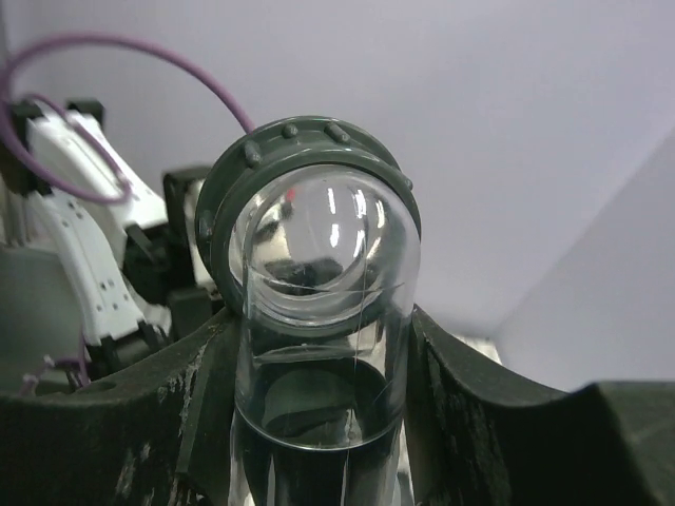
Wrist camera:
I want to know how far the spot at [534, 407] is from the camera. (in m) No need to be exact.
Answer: ~0.04 meters
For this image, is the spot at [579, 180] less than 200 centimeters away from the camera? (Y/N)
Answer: Y
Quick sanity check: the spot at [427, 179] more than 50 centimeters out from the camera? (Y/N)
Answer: Y
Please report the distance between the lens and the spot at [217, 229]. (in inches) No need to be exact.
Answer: ~4 inches
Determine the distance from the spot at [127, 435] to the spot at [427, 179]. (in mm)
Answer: ~727 millimeters
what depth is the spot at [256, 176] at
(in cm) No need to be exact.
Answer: ~11 centimeters
